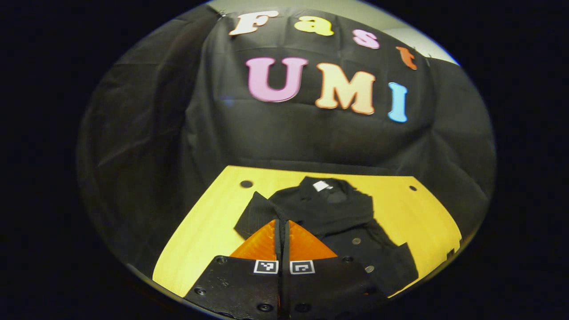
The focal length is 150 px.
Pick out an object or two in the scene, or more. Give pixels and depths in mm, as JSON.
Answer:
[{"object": "garment", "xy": [338, 213], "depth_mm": 360}, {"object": "unreadable white label", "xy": [320, 186], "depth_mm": 512}]

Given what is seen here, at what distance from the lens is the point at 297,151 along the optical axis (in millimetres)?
745

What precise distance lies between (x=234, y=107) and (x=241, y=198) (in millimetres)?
522

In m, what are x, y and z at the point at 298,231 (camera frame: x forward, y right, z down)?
(0.107, 0.012, 0.069)

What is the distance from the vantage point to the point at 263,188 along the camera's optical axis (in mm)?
479

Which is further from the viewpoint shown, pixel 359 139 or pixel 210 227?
pixel 359 139

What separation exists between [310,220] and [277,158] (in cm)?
48.8

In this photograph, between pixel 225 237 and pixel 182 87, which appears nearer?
pixel 225 237

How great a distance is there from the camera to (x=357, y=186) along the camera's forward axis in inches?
20.42

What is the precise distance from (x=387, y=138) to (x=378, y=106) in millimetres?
221

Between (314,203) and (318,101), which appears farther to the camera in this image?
(318,101)

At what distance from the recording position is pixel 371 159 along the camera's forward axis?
751 mm

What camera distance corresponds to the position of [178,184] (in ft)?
1.73

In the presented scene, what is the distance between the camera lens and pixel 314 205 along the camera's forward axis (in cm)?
40.4

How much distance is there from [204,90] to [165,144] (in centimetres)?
38.9

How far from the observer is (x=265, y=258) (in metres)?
0.07

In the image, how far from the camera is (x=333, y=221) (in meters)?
0.33

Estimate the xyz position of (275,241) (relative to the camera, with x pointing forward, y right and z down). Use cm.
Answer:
(9.1, -0.7, 6.9)
